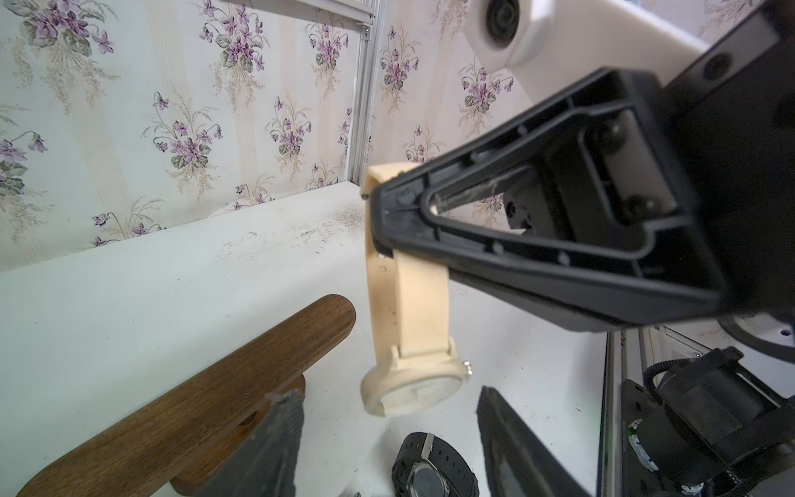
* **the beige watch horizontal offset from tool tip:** 7 mm to the right
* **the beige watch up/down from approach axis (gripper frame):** 22 mm up
